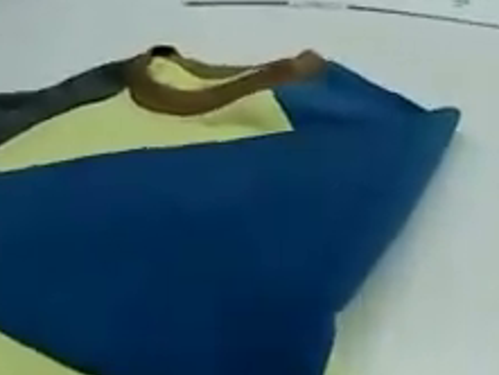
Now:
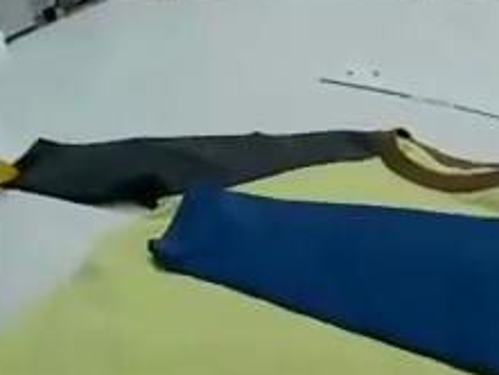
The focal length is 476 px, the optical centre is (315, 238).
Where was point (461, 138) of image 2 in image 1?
[347, 52]
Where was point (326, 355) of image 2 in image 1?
out of view
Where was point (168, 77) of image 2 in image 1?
[19, 40]
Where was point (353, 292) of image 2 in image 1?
[121, 363]
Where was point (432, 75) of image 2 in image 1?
out of view
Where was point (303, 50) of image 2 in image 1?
out of view
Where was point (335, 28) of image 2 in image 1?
out of view
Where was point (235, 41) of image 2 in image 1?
out of view
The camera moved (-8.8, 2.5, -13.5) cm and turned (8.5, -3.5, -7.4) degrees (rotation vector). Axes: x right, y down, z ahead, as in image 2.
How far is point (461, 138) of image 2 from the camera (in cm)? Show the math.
Same point in image 1: (347, 52)
Lens distortion: too large to triangulate
Estimated depth ≈ 42.8 cm
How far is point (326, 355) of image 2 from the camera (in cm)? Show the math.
Same point in image 1: out of view, so can't triangulate
Estimated depth ≈ 25.7 cm
